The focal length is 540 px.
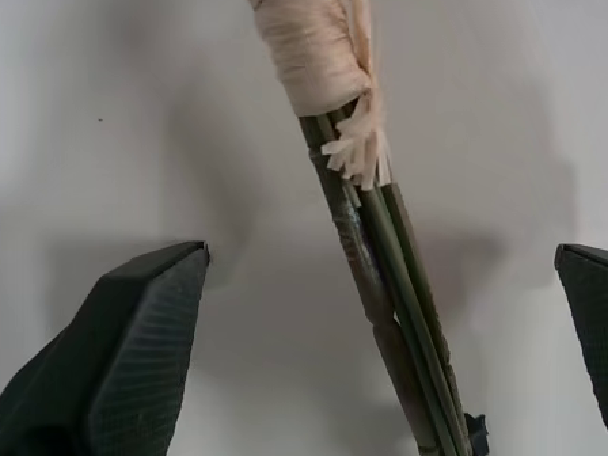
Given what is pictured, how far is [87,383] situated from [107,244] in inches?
1.97

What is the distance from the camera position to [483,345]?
10.9cm

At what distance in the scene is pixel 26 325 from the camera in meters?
0.112

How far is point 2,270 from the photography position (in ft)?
0.366

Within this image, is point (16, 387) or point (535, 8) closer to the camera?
point (16, 387)

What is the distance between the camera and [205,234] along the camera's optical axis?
0.107 meters

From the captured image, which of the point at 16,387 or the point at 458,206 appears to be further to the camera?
the point at 458,206

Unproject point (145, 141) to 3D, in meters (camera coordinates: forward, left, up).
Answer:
(0.106, 0.030, 0.017)

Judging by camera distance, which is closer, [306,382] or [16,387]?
[16,387]

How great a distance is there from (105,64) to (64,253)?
0.124ft

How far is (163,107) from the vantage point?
10.5cm

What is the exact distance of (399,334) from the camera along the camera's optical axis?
89 mm

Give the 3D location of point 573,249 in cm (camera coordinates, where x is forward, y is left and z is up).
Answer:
(9.4, -4.9, -0.4)

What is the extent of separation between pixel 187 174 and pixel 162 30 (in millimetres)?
27

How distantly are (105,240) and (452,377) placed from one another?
0.071 m

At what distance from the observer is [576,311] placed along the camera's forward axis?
3.69 inches

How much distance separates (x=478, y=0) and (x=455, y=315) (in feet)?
0.211

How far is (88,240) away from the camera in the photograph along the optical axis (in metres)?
0.109

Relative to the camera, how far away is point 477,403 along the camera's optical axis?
0.110 metres

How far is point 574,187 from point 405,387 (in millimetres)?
56

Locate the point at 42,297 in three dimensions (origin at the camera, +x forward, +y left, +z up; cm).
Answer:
(11.1, 5.2, -1.4)
